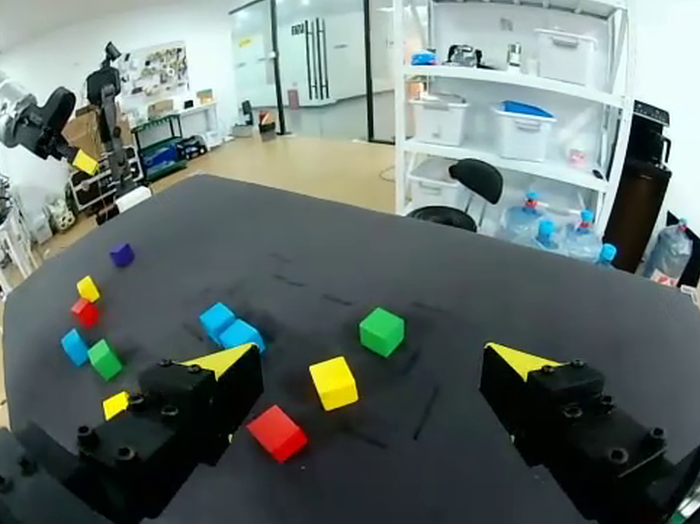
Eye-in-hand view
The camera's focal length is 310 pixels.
Query: For my lab report, what is the width of the green cube @ (381, 331)?
Result: 4.4 cm
Query: How far away does the red cube @ (278, 431) sit from the point where this was shot?
Result: 18.0 cm
Query: The yellow cube @ (333, 381) or the green cube @ (381, 331), which one's closer?
Result: The yellow cube
